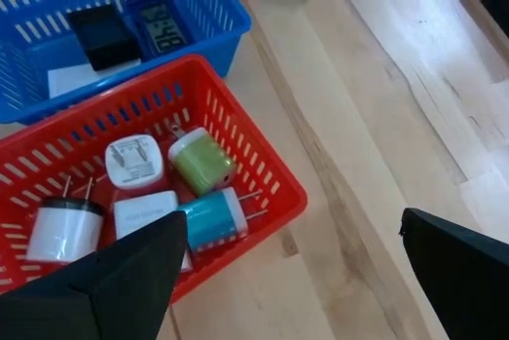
Question: If I want the fingers aimed exactly at the blue basket at [18, 38], how do I shift them without going forward? Report lengths in millimeters. Use a full sentence.
Answer: The planar move that aligns the end effector with the blue basket at [18, 38] is 193 mm left and 68 mm up.

Question: Gripper-to-white charger at [133, 159] alignment offset, please. Report lengths in millimeters. Use a full sentence.
Answer: Aiming the tool tip at the white charger at [133, 159] without moving forward requires 90 mm left and 1 mm up.

Question: Identify whether the red basket at [17, 170] is left or right of the gripper in the image. Use a full sentence.
Answer: To bring the tool in line with the red basket at [17, 170], nudge it left.

Question: Distance the end effector must still advance to come level with the red basket at [17, 170]? Report lengths in millimeters. Use a full sentence.
Answer: Counting only the direction the gripper points, the red basket at [17, 170] is ahead of the jaw tips by 64 mm.

